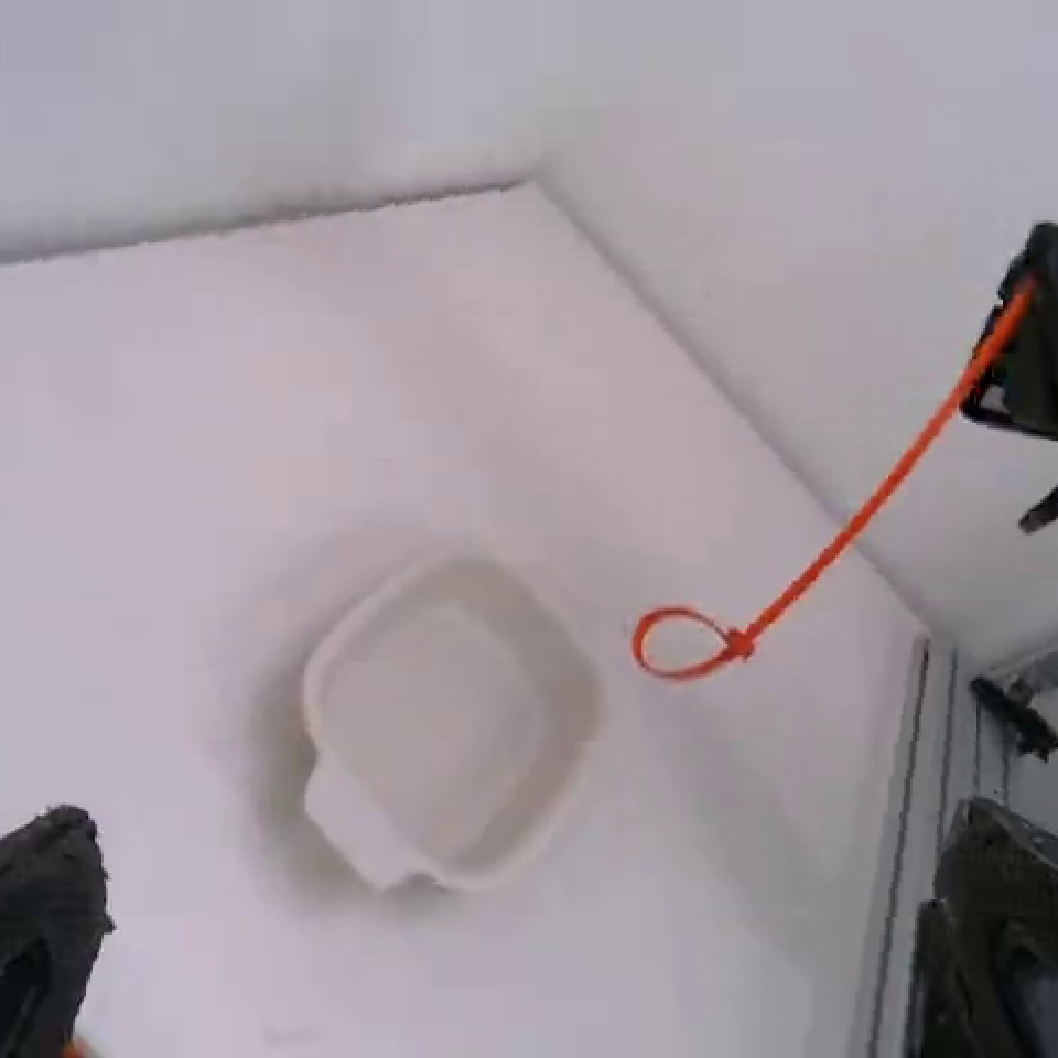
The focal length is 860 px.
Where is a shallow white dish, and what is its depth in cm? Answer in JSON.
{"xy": [452, 704], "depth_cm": 48.1}
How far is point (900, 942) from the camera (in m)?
0.597
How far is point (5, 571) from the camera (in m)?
0.369
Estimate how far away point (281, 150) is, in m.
0.597
